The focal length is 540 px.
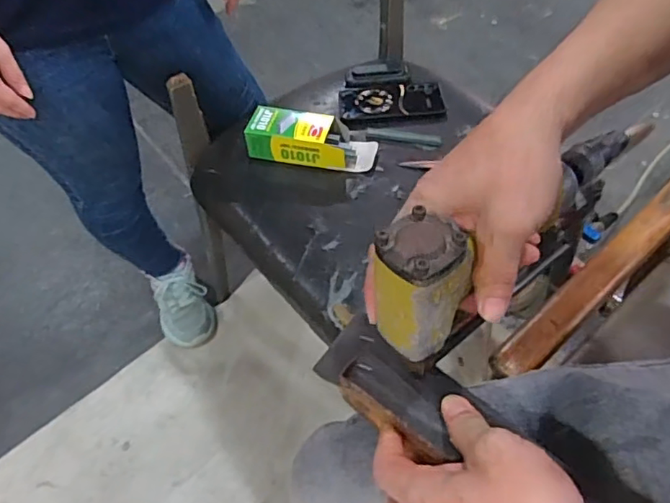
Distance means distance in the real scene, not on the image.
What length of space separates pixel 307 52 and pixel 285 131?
1.13 metres

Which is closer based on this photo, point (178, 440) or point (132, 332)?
point (178, 440)

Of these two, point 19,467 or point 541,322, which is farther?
point 19,467

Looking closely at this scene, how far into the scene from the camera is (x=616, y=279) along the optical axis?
582 millimetres

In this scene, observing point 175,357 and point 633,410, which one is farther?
point 175,357

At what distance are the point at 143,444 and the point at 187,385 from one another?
0.400 ft

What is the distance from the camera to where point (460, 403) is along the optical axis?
391mm

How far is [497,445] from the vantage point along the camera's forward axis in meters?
0.33

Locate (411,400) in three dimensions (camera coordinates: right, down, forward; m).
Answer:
(0.054, 0.104, 0.410)

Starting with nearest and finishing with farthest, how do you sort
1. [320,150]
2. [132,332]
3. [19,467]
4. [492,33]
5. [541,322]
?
[541,322] < [320,150] < [19,467] < [132,332] < [492,33]

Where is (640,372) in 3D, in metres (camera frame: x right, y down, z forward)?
(0.251, 0.096, 0.473)

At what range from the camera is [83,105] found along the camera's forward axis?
0.67 m

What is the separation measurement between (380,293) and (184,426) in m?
0.80

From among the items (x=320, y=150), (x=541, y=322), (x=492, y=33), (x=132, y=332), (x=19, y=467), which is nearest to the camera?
(x=541, y=322)

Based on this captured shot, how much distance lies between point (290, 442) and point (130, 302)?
48.7cm

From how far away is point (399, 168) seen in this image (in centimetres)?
76.1

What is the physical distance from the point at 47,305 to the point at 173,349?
347 mm

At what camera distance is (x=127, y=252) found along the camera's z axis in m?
1.01

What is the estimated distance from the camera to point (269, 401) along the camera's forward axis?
1.05 metres

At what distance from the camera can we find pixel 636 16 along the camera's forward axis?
330 mm

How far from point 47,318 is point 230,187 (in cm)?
69.3

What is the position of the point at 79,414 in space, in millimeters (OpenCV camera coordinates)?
(-482, 299, 1056)

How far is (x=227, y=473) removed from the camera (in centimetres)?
98.9
